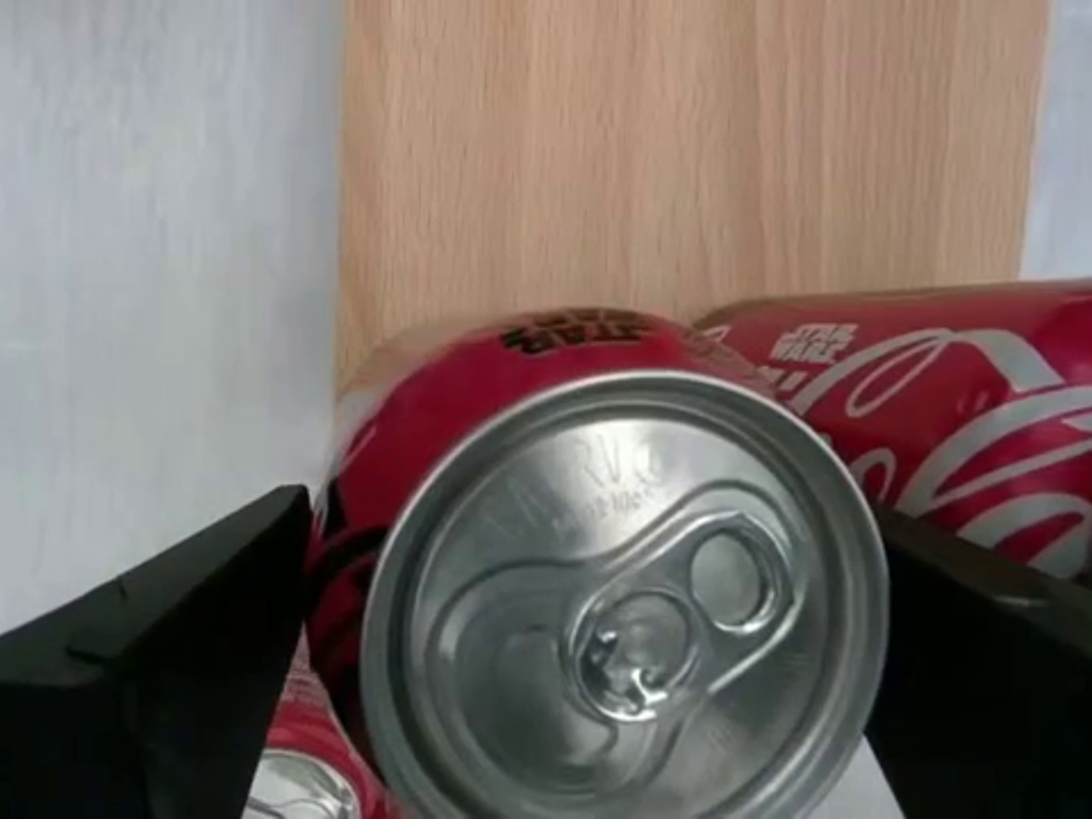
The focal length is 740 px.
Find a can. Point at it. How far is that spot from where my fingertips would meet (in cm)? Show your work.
Where the fingertips would meet: pixel (552, 536), depth ≈ 10.9 cm
Can: pixel (599, 622), depth ≈ 7.5 cm
Forward = object depth - fingertip depth = 7.5 - 10.9 = -3.4 cm
Right of the fingertips ≈ 0.2 cm
Down from the fingertips ≈ 0.3 cm
Straight-line distance = √(forward² + right² + down²) = √((-3.4)² + 0.2² + 0.3²) = 3.4 cm
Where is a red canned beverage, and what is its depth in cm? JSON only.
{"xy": [315, 783], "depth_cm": 22.0}
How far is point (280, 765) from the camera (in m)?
0.22
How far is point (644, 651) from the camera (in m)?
0.08
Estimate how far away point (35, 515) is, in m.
0.31
